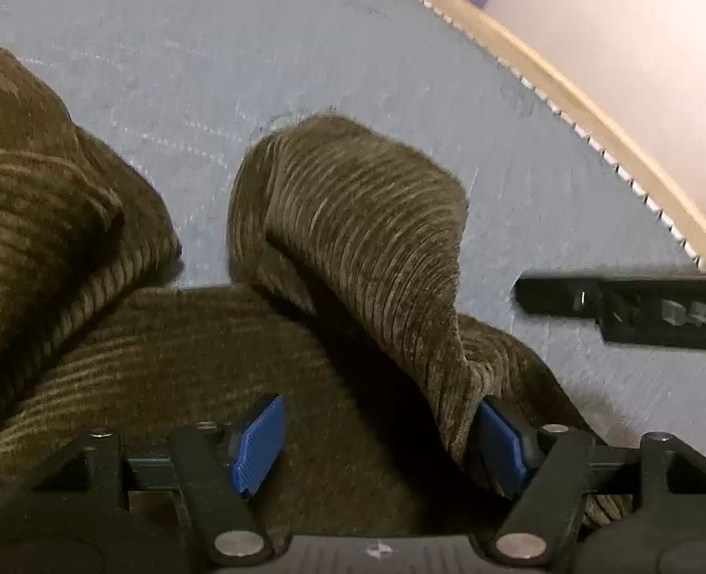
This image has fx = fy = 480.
If I'm looking through this camera, how far away is pixel 393,314?
153 millimeters

farther from camera: pixel 413,555 or the grey mattress at 203,38?
the grey mattress at 203,38

depth of pixel 547,154
596 millimeters

camera to pixel 123,369 distance pls
183 millimeters

Need depth of pixel 656,550 from the camera.
51 millimeters

